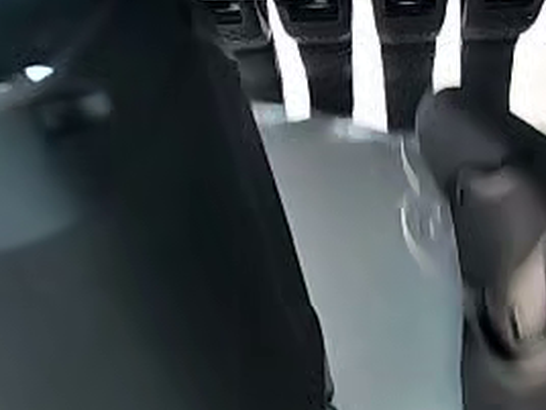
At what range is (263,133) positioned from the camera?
0.418 feet

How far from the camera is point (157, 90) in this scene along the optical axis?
2.22 inches

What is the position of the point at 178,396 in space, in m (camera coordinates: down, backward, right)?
(0.018, -0.064, -0.009)

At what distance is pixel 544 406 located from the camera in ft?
0.265

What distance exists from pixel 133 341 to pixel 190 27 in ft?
0.097

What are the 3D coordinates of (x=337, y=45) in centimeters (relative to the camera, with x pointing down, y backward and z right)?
(-3.2, -12.2, 1.3)

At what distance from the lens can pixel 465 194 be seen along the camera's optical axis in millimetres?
99

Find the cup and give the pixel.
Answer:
(349,268)

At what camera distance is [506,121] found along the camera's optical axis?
0.324 feet

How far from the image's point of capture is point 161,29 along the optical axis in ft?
0.186

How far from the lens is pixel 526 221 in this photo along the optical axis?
0.087 m

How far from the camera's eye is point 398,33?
4.54 inches
